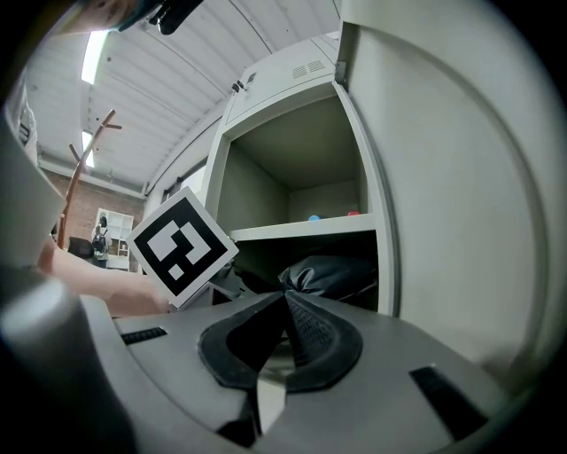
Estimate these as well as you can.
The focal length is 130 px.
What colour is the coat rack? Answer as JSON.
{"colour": "brown"}

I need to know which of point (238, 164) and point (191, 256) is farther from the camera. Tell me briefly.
The more distant is point (238, 164).

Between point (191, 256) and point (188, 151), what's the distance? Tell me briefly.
Close to 2.480 m.

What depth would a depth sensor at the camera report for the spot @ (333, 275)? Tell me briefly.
0.161 m or so.

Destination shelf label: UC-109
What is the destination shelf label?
The destination shelf label is UC-109.

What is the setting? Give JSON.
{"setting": "indoor room with lockers"}

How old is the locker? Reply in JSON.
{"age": null, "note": "can't tell from the photo"}

